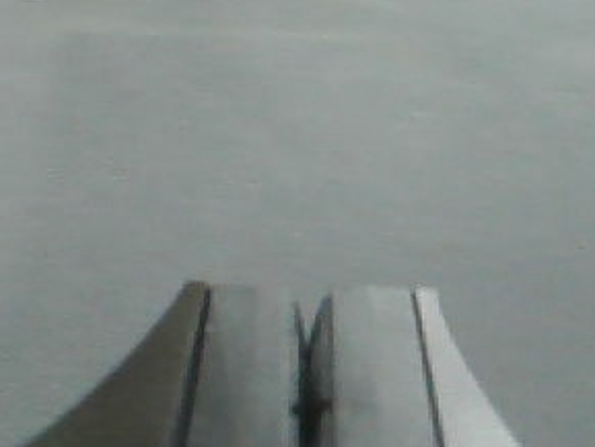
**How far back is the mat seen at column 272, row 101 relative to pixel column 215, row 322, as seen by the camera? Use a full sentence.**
Measured from the camera, the mat seen at column 272, row 101 sits behind pixel column 215, row 322 by 46.7 centimeters.

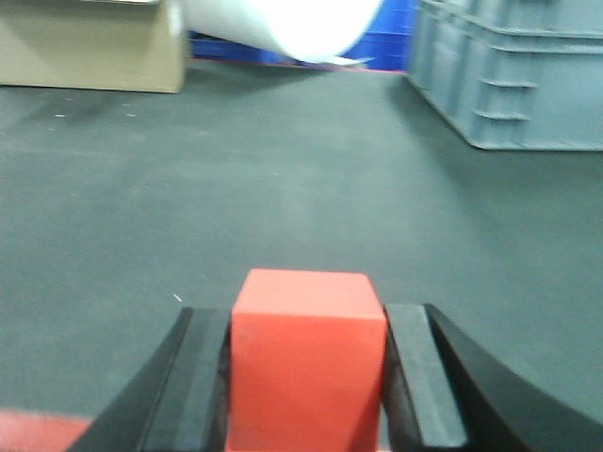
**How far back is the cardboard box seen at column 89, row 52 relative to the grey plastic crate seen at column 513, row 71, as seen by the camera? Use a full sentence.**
Measured from the camera, the cardboard box seen at column 89, row 52 sits behind the grey plastic crate seen at column 513, row 71 by 24.8 centimeters.

